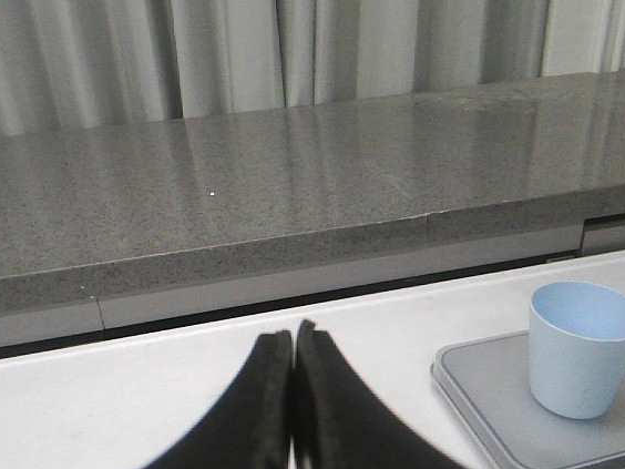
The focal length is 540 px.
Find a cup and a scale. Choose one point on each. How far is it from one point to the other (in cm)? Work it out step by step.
Cup: at (587, 368), depth ≈ 37.8 cm
Scale: at (581, 468), depth ≈ 37.7 cm
Offset across the image ≈ 6.9 cm
Depth offset = 37.8 - 37.7 = 0.1 cm
Total distance = √(offset across the image² + depth offset²) = √(6.9² + 0.1²) = 6.9 cm
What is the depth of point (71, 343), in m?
0.599
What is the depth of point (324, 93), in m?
1.166
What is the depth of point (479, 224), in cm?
63.7
